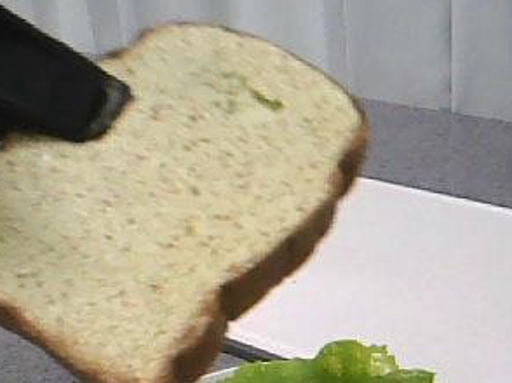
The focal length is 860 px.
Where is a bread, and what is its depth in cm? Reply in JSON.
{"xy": [115, 248], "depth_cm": 26.6}
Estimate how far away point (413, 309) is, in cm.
53.3
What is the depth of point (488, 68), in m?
0.79
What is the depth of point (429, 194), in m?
0.67
